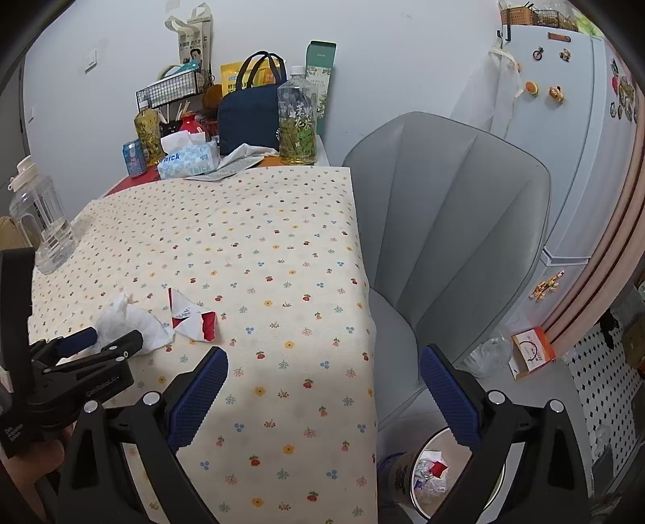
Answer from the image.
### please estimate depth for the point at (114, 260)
10.8 in

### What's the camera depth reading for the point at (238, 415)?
6.1 in

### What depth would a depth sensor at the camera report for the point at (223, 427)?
5.8 in

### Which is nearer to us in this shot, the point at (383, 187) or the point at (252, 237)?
the point at (252, 237)

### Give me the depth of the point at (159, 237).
12.3 in

